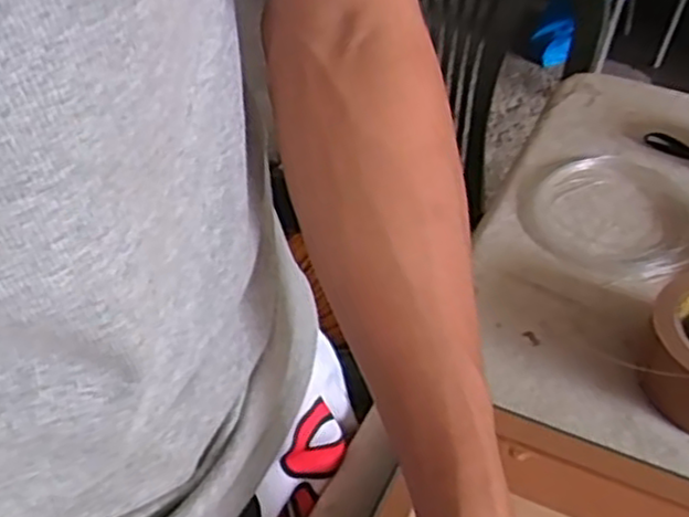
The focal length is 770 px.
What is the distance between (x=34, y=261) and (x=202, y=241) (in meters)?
0.111

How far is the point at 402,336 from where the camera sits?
31.1 centimetres

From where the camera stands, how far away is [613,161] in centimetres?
70.4

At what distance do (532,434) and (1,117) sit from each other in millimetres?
355

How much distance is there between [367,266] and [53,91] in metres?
0.156

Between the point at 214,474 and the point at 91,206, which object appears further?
the point at 214,474

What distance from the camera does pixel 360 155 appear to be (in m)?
0.311

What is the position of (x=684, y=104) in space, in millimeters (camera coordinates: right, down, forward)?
(355, -161, 769)

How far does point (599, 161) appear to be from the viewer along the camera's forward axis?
68.8cm

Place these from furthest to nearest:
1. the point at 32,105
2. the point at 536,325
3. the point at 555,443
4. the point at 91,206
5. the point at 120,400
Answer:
the point at 536,325 > the point at 555,443 > the point at 120,400 > the point at 91,206 > the point at 32,105

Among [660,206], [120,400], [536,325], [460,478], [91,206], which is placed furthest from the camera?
[660,206]

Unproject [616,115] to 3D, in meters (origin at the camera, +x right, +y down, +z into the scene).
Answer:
(0.285, -0.150, 0.775)

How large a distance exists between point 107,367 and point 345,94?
138 mm

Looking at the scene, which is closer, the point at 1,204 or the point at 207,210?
the point at 1,204

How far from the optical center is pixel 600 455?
43.8cm

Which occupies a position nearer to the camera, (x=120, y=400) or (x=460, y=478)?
(x=120, y=400)

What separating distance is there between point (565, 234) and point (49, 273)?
48.4cm

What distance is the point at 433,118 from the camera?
32.0 centimetres

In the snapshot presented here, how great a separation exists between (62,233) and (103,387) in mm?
76

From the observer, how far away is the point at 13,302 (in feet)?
0.711

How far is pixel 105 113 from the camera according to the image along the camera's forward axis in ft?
0.657

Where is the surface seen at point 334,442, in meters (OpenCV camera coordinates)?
(-0.005, 0.105, 0.445)

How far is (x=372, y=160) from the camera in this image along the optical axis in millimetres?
310
